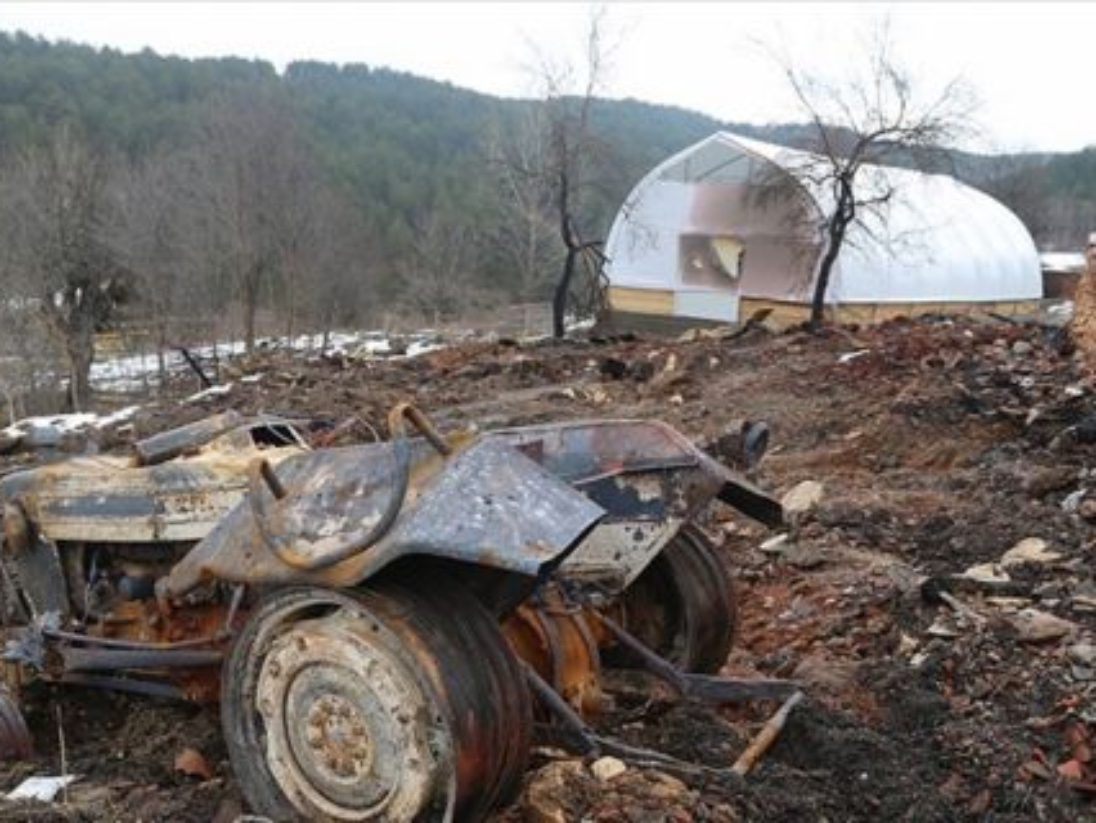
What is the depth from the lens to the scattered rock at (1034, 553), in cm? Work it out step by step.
Opposite edges: (999, 558), (1062, 554)
Real span parallel to the image plane: about 37.1 cm
Apparent span = sqrt((1062 - 999)^2 + (558 - 554)^2) = 63 px
Focal length: about 1160 px
Depth = focal length * real span / apparent span = 1160 * 37.1 / 63 = 683.1 cm
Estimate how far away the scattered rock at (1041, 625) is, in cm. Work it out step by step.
Opposite edges: (1009, 619), (1074, 627)
Real span parallel to the image plane: about 29.0 cm
Apparent span = sqrt((1074 - 1009)^2 + (627 - 619)^2) = 65 px
Depth = focal length * real span / apparent span = 1160 * 29.0 / 65 = 517.5 cm
